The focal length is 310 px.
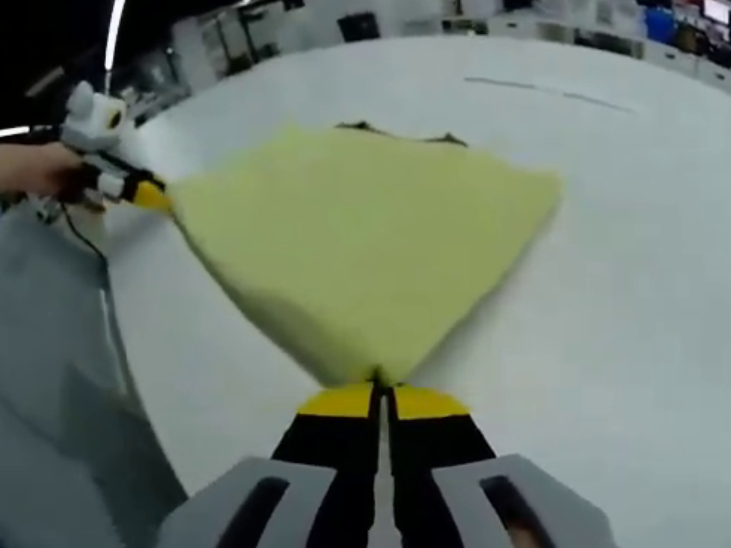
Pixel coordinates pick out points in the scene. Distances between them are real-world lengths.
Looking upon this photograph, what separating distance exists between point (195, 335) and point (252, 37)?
6880 mm

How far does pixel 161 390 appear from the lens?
157 millimetres

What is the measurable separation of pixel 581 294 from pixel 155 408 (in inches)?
9.91

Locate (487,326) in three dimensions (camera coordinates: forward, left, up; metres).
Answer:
(0.144, -0.058, -0.026)

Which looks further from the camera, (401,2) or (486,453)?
(401,2)

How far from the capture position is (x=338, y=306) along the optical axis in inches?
6.65

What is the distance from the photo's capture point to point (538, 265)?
15.9 centimetres

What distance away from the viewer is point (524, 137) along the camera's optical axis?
0.26 metres

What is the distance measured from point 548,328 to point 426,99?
36.8 centimetres

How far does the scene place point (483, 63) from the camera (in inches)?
19.80

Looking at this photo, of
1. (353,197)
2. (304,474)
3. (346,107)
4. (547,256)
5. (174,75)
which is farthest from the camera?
(174,75)

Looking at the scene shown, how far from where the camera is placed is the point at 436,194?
21.4 cm

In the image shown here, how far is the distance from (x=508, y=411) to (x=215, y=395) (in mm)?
145

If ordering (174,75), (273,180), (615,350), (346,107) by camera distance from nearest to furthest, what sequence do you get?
(615,350), (273,180), (346,107), (174,75)

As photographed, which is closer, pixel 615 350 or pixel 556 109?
pixel 615 350

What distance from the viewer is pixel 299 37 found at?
9.241 ft

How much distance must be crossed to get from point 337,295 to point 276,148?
260mm

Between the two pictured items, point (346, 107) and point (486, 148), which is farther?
point (346, 107)

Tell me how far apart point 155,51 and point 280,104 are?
6612 millimetres

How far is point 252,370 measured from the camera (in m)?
0.16

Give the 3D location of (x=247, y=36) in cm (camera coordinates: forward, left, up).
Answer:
(471.6, 248.1, 468.7)

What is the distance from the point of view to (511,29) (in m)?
1.55

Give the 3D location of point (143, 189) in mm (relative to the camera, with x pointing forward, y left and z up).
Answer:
(289, 257, 89)
